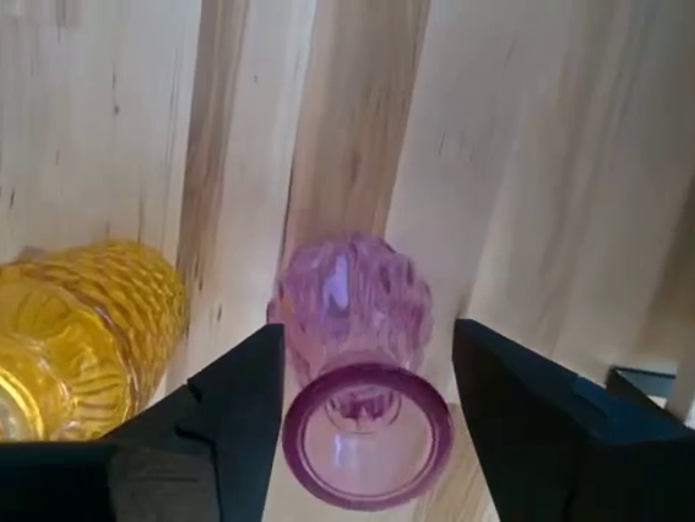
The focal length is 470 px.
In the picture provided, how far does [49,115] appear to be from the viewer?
7.34 inches

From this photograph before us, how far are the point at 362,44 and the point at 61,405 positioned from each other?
162 mm

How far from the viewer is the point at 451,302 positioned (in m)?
0.213

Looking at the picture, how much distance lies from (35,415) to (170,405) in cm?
7.4

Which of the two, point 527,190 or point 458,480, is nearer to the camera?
point 527,190

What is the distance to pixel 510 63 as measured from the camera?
18.9cm

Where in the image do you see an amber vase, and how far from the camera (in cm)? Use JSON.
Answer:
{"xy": [36, 341], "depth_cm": 12.3}

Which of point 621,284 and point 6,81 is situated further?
point 621,284

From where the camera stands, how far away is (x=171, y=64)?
0.184 meters

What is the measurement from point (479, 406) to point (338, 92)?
0.141 m

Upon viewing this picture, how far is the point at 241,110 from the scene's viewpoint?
0.189 m

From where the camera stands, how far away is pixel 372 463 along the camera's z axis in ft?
0.353

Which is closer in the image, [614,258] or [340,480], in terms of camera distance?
[340,480]

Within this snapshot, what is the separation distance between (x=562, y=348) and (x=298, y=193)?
0.458 feet

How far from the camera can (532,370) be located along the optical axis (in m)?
0.079

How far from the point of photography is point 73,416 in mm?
128

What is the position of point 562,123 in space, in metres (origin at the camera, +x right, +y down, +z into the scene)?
(0.088, -0.056, 0.195)

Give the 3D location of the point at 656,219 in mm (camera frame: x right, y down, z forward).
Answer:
(133, -18, 207)
